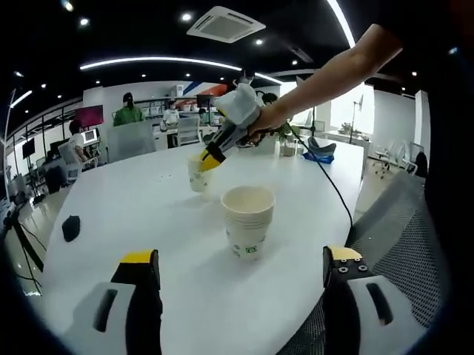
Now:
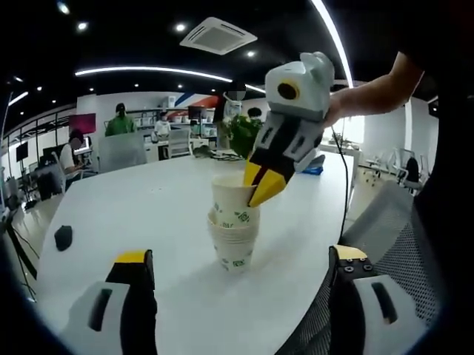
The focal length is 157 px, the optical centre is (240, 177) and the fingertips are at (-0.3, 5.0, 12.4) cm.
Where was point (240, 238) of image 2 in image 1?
[253, 223]
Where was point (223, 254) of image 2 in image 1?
[235, 240]
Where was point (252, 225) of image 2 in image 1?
[265, 210]
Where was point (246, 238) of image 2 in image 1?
[260, 223]
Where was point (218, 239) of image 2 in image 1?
[231, 224]
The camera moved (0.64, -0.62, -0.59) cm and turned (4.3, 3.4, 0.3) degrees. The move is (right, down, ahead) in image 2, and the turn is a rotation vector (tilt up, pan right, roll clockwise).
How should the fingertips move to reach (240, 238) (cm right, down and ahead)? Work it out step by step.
In image 1: (253, 223)
Lens distortion: small
With the camera's turn undone = (253, 223) rotated by (-4.3, -3.4, -0.3) degrees = (244, 236)
Shift in x = 244 − 240 = 4 px, too small to triangulate
Depth ≈ 18.9 cm
Right of the camera ≈ 0.0 cm
Down from the camera ≈ 7.8 cm
From the fingertips = (right, down, depth) − fingertips = (0.0, 7.8, 18.9) − (-0.3, 5.0, 12.4) = (0.3, 2.8, 6.5) cm
Between the fingers? no
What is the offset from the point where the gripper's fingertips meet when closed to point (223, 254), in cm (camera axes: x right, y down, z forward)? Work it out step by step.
In image 1: (235, 240)
Lens distortion: small
With the camera's turn undone = (235, 240) rotated by (-4.3, -3.4, -0.3) degrees = (226, 254)
Shift in x = 226 − 223 = 3 px, too small to triangulate
Depth ≈ 20.6 cm
Right of the camera ≈ -2.5 cm
Down from the camera ≈ 11.2 cm
From the fingertips = (right, down, depth) − fingertips = (-2.5, 11.2, 20.6) − (-0.3, 5.0, 12.4) = (-2.2, 6.2, 8.2) cm
Between the fingers? no
